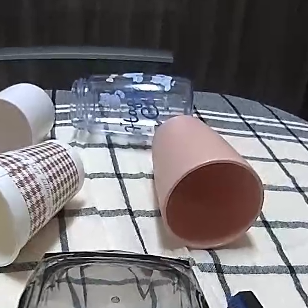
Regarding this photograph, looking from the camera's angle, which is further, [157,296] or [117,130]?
[117,130]

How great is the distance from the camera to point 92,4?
87.0 centimetres

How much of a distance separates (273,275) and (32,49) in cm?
86.8

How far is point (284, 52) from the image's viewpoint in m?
0.974

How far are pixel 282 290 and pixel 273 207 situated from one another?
99mm

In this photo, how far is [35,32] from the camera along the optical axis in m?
0.888

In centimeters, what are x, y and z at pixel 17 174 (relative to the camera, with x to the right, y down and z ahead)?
(-8.5, 1.2, 21.5)

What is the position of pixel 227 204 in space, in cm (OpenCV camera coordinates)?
(5.7, 3.7, 27.0)

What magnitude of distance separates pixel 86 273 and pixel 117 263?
1.2 cm

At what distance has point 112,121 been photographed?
0.369 m

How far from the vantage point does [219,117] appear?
0.473 meters

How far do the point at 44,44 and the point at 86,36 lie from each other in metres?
0.117

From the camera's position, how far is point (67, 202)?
268 mm

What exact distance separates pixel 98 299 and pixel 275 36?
0.996 metres

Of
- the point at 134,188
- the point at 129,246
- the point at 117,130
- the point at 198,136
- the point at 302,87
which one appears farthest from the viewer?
the point at 302,87

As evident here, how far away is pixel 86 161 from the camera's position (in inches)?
13.80

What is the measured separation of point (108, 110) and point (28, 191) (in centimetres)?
16.1

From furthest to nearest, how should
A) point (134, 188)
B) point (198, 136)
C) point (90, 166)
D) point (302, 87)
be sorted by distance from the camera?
point (302, 87), point (90, 166), point (134, 188), point (198, 136)

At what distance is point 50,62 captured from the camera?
93.1 cm

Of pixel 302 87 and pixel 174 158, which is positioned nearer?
pixel 174 158

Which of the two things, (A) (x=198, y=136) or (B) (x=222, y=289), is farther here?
(A) (x=198, y=136)

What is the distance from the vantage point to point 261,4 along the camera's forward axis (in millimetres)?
903

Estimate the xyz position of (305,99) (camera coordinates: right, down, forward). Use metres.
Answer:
(0.457, -0.174, 1.015)
